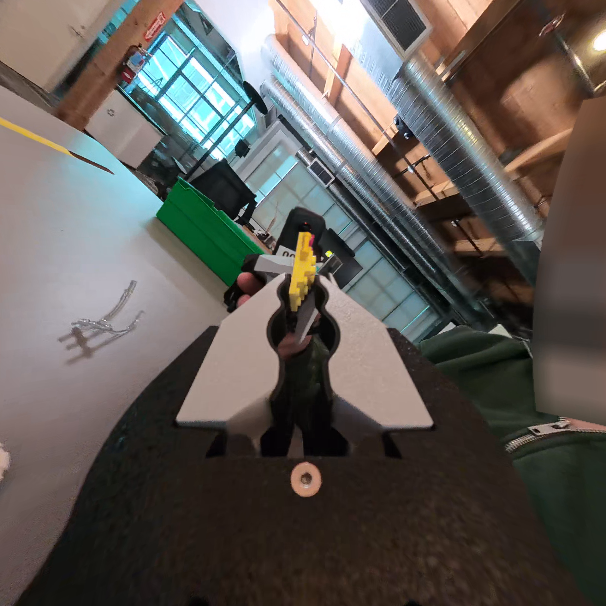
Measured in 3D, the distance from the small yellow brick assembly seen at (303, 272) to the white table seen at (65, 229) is 0.31 m.
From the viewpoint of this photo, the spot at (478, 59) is 2.44 m away.
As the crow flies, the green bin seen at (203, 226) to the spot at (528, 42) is 3.24 m.
